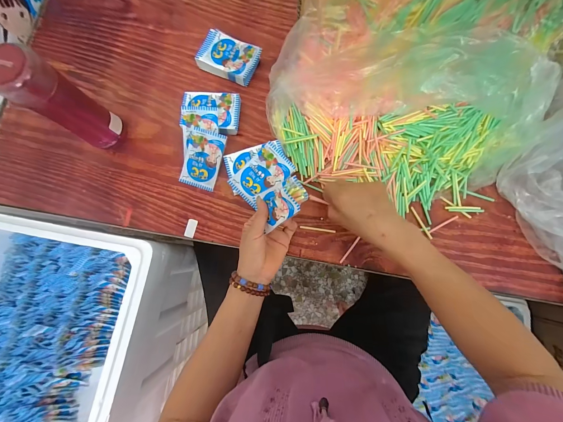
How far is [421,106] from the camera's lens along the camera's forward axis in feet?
1.331

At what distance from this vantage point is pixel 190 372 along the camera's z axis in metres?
0.331

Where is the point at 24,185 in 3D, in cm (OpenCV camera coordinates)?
(-49.5, -5.0, 47.8)

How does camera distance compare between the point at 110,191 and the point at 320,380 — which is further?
the point at 110,191

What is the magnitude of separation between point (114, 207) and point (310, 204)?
359 mm

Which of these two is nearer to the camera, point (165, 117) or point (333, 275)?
point (165, 117)

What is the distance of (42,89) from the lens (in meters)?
0.323

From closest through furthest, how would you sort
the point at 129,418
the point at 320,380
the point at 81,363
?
the point at 320,380 < the point at 129,418 < the point at 81,363

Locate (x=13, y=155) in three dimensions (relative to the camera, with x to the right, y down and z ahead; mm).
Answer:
(-526, -109, 486)

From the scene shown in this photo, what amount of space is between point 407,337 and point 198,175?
0.527m

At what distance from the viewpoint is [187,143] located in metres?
0.453

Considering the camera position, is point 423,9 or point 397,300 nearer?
point 423,9

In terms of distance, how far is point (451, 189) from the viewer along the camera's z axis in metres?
0.435

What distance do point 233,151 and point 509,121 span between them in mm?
445

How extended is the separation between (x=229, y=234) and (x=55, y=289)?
42.7 cm

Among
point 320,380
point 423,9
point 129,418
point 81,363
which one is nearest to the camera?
point 320,380

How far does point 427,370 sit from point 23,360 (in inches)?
39.17

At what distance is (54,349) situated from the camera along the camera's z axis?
512 mm

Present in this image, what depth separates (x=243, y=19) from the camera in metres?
0.515

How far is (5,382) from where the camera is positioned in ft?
1.645

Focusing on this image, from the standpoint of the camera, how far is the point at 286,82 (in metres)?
0.378

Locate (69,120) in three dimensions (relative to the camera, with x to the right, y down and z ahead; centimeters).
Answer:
(-32.4, -13.8, 37.9)

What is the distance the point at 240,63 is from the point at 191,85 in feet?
0.360
